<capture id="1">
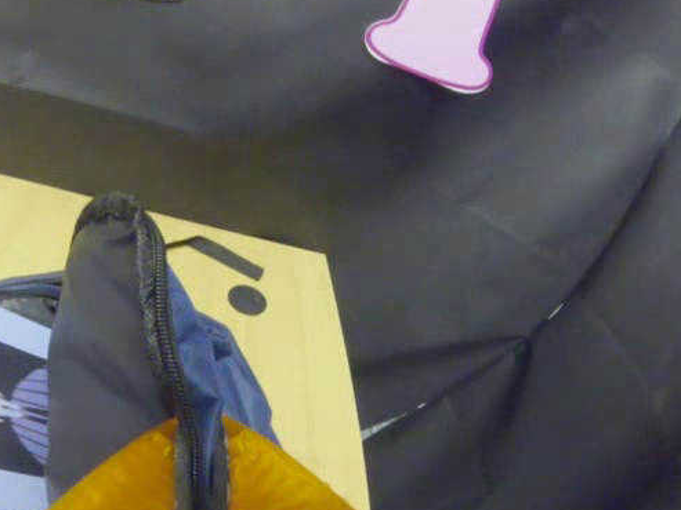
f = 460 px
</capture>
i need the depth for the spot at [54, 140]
I'd say 55.5 cm.

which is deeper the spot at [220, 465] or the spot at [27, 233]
Looks like the spot at [27, 233].

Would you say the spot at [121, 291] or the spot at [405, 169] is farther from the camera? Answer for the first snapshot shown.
The spot at [405, 169] is deeper.

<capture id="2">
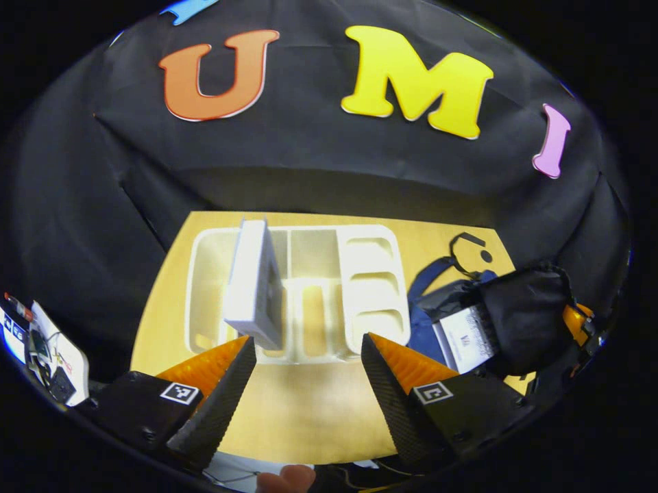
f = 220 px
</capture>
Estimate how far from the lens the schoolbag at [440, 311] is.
The depth is 41.9 cm.

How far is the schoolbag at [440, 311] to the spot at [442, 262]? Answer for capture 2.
I'd say 18.0 cm.

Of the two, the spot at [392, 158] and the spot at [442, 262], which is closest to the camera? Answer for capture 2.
Should be the spot at [392, 158].

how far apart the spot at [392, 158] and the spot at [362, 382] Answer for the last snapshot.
Somewhere around 54.7 cm.

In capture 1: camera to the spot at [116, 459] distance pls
That's 10.0 cm.

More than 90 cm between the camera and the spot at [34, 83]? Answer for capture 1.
No

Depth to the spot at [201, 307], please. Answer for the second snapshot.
The camera is 30.7 cm from the spot at [201, 307].

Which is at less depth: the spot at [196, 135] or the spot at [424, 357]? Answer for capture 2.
I'd say the spot at [424, 357].

